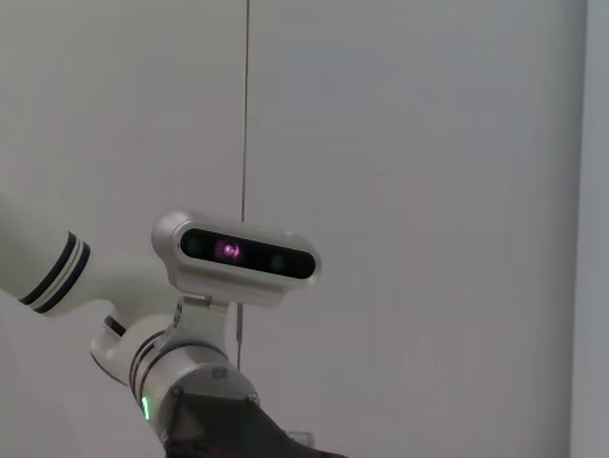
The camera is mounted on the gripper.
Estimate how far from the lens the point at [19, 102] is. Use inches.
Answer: It's roughly 29.9 inches from the lens.
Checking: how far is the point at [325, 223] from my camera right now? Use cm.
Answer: I'd estimate 82.9 centimeters.
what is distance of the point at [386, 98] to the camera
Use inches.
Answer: Looks like 33.0 inches.
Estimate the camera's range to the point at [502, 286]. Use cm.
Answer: I'd say 87.7 centimeters.
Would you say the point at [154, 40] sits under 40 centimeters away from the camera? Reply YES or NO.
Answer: NO
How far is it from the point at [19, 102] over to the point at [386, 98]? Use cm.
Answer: Roughly 36.1 centimeters.
